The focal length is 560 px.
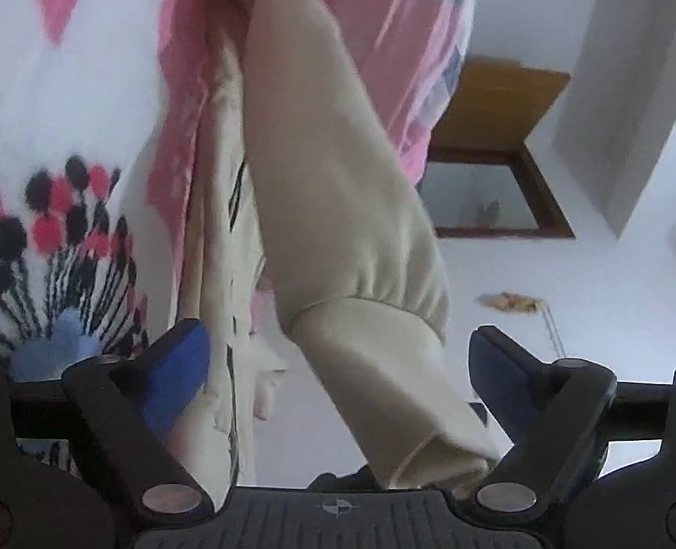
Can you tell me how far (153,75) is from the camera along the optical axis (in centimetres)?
17.5

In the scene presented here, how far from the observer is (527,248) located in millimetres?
2628

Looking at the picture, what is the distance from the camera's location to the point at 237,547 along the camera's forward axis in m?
0.056

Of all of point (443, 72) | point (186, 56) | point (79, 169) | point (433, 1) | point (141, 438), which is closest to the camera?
point (141, 438)

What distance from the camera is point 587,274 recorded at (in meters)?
2.529

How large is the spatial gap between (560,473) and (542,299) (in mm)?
2499

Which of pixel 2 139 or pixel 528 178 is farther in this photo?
pixel 528 178

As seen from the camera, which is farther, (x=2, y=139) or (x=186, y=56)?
(x=186, y=56)

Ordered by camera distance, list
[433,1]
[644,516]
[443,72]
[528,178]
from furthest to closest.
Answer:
1. [528,178]
2. [443,72]
3. [433,1]
4. [644,516]

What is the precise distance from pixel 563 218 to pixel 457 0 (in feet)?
7.829

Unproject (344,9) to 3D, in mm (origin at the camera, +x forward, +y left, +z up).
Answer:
(633, -8, 318)

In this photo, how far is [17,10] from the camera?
0.088 m

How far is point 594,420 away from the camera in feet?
0.272

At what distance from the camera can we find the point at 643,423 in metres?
0.089

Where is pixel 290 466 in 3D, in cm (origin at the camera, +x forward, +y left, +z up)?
(181.6, 15.5, -64.1)

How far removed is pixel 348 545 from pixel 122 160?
141 millimetres

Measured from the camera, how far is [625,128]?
2.802 meters

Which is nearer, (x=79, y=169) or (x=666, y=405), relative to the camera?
(x=666, y=405)

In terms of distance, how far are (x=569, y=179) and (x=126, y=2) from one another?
327.6cm

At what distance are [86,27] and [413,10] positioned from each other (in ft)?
1.954

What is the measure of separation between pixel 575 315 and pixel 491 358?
2.453 metres

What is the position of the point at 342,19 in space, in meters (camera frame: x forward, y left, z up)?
(0.645, -0.006, 0.310)

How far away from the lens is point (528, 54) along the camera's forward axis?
2795mm
